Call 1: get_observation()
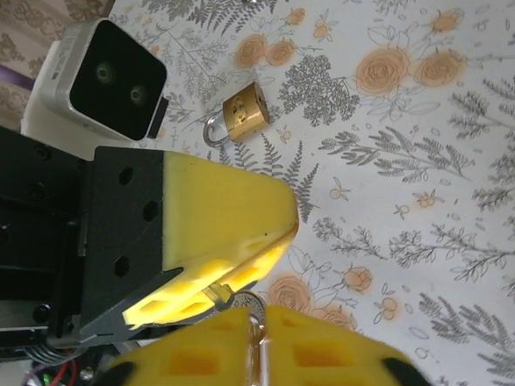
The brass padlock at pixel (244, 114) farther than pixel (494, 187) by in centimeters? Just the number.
10.6
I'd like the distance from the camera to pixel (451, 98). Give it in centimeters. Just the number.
23.6
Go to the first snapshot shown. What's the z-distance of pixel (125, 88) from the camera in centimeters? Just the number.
14.9
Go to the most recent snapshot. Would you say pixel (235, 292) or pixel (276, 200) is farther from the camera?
pixel (235, 292)
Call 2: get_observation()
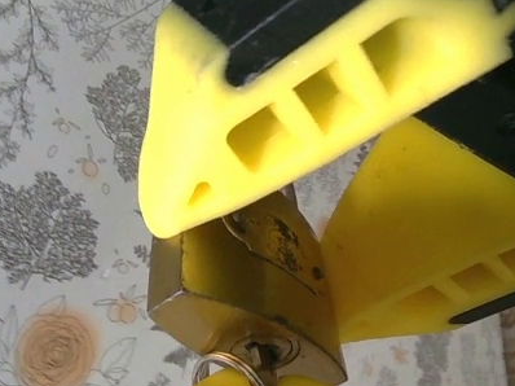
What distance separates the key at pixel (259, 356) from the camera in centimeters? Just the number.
8.9
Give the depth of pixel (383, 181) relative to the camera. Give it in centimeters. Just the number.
12.0
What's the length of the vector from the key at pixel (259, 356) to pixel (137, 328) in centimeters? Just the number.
20.0
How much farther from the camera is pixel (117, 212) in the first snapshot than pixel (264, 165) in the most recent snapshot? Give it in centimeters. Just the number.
2.1
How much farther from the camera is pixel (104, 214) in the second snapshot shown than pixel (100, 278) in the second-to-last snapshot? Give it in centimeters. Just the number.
18.2
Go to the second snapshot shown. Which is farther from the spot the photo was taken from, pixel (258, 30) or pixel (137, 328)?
pixel (137, 328)
